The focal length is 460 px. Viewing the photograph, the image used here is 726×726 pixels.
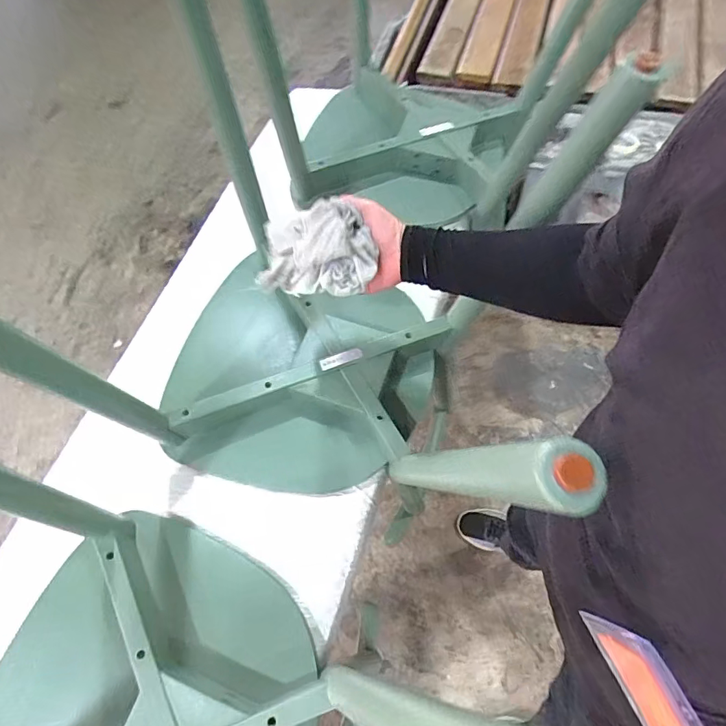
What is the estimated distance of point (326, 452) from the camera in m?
0.708

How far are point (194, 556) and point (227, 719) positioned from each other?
0.663 ft

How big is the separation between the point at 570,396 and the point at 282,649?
1.135 meters

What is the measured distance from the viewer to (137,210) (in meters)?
1.828

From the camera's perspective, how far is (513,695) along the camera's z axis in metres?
1.097

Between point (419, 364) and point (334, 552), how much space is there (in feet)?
1.036

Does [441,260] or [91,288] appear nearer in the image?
[441,260]

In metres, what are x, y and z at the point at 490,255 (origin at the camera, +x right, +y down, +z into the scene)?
(0.139, -0.117, 0.499)

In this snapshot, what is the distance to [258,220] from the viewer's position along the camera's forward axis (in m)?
0.757

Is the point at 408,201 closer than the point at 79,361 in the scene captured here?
Yes

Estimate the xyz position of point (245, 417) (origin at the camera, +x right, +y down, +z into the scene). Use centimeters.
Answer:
(-17.5, 8.2, 68.7)

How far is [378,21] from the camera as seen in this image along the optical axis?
2.238 m

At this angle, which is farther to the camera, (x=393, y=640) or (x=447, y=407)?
(x=393, y=640)

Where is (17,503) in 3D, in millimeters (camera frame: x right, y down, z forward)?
(-341, 138, 451)

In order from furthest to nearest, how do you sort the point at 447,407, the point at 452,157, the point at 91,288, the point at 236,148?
1. the point at 91,288
2. the point at 447,407
3. the point at 452,157
4. the point at 236,148

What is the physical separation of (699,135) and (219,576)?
2.235ft

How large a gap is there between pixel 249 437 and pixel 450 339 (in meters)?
0.354

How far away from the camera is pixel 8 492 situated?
1.445 feet

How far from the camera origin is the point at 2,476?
1.421 ft

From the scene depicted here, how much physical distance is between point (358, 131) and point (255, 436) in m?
0.689

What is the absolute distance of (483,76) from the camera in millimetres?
1259

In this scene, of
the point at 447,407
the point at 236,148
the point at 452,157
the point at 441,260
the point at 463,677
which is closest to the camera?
the point at 441,260

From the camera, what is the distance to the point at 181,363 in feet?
2.491
